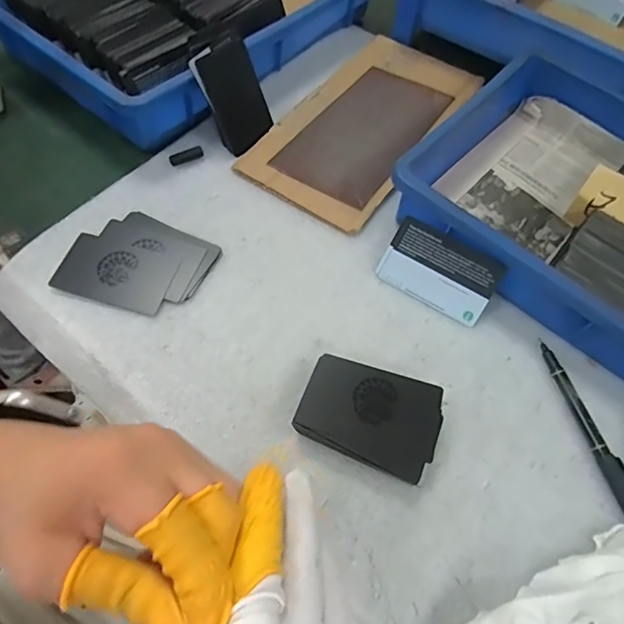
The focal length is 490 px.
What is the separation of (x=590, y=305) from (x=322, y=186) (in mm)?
234

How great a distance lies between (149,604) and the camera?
0.172 meters

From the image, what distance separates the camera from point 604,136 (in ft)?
1.563

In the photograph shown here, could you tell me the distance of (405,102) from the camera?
502 millimetres

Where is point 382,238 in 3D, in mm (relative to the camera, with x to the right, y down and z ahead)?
(61, -64, 421)

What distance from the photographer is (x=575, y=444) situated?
34.0 cm

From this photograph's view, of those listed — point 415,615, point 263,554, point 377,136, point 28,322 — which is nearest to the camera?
point 263,554

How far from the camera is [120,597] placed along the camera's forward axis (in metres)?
0.172

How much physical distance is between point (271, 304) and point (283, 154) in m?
0.155

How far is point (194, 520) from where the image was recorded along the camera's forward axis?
177 millimetres

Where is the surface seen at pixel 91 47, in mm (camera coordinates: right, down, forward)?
(-197, -237, 437)

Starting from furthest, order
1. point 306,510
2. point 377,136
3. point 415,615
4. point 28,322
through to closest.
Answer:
point 377,136 > point 28,322 > point 415,615 > point 306,510

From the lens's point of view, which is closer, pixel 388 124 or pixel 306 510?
pixel 306 510

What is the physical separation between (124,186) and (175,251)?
0.083 m

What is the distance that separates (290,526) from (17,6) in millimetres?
525

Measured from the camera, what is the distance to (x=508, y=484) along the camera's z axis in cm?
32.7

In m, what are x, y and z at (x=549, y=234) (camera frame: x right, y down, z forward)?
(0.212, -0.069, 0.436)

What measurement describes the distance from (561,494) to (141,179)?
41.0cm

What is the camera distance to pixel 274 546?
19.3 cm

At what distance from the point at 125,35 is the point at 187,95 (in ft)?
0.285

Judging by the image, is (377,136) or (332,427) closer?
(332,427)

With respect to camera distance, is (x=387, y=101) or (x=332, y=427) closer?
(x=332, y=427)

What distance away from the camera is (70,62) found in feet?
1.297
